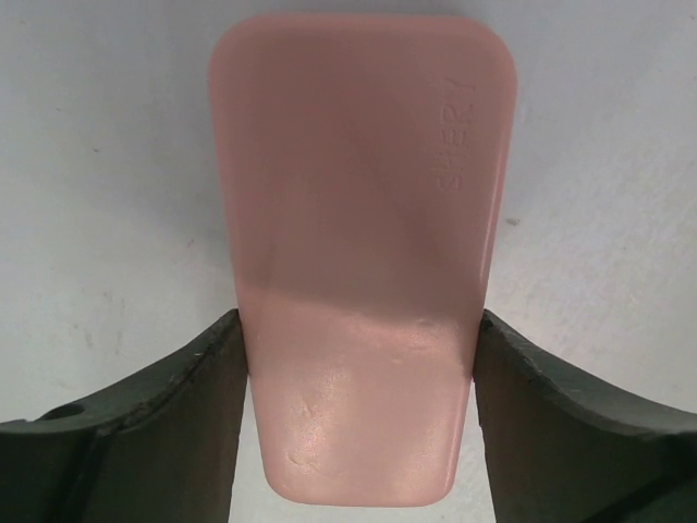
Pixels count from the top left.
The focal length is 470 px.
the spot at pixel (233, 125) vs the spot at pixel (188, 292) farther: The spot at pixel (188, 292)
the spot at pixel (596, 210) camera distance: 6 inches
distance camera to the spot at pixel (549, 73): 5 inches
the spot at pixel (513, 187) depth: 6 inches
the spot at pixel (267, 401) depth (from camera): 6 inches
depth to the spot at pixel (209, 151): 6 inches
